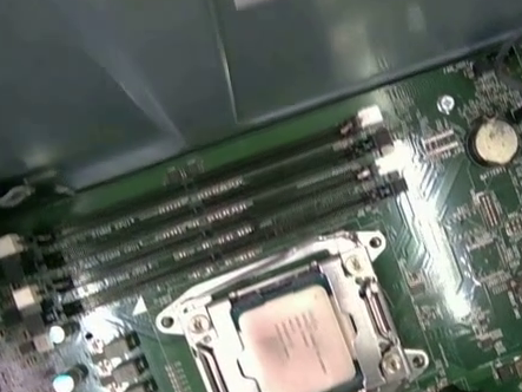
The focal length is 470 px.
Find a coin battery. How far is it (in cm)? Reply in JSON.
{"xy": [493, 142], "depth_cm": 20.5}
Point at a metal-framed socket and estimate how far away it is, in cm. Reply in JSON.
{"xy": [198, 361], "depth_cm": 19.2}
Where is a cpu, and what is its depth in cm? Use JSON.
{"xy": [296, 350], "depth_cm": 19.3}
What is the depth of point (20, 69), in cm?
9.4
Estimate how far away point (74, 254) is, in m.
0.189
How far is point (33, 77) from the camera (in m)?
0.099
